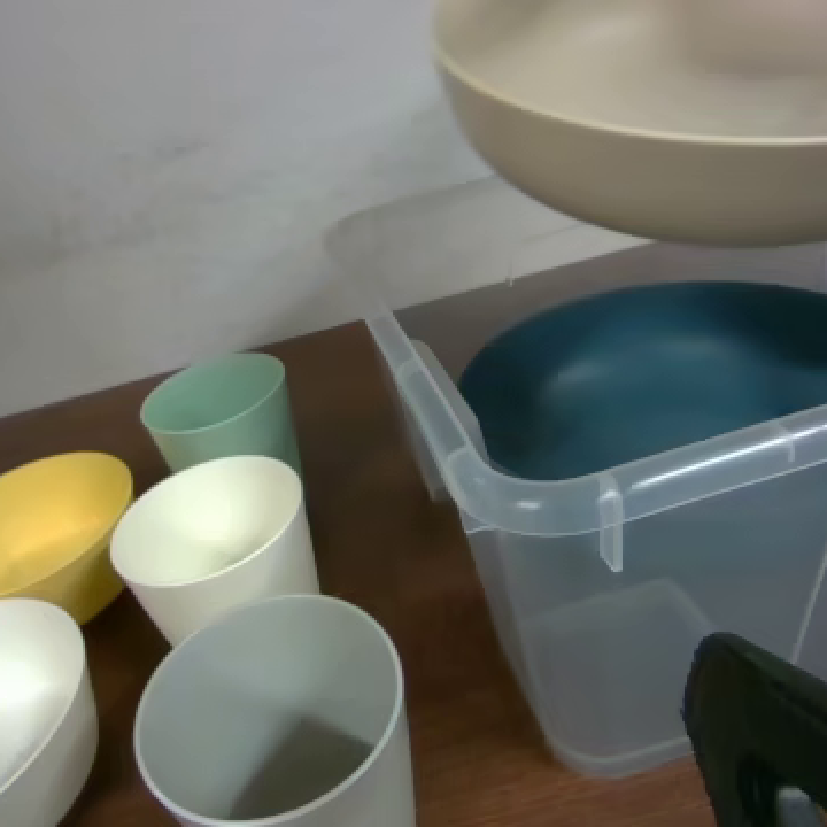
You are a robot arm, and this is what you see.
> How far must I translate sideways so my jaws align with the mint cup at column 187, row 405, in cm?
Left by 8.1 centimetres.
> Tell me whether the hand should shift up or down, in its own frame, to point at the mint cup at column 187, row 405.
Down.
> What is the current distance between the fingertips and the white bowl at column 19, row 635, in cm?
27.8 centimetres.
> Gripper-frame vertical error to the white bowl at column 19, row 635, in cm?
Down by 15.8 centimetres.
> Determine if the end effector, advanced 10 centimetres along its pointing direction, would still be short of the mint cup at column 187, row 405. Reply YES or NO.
YES.
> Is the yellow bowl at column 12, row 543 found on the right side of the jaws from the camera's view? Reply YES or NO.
NO.
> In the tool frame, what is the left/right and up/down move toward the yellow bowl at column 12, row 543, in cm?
Left by 18.9 centimetres, down by 18.3 centimetres.
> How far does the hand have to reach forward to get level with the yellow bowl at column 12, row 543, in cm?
28.2 centimetres.
